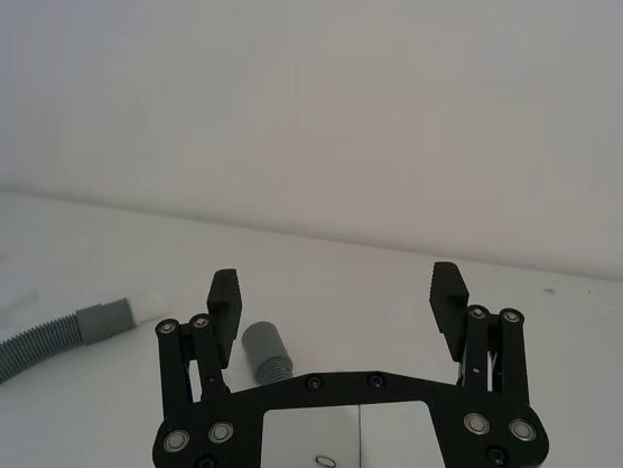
Distance, the surface at (316,249) to the surface at (526,150) (cm)? Answer in a sentence. Between the surface at (316,249) and the surface at (526,150), the distance is 22.4 centimeters.
How much distance separates the camera from the surface at (309,90) (cm)? Answer in a sentence. The camera is separated from the surface at (309,90) by 40.8 centimeters.
How far is the surface at (316,249) from where the picture was taken (cm)? Answer in a sentence. From where the picture was taken, the surface at (316,249) is about 47.1 centimeters away.
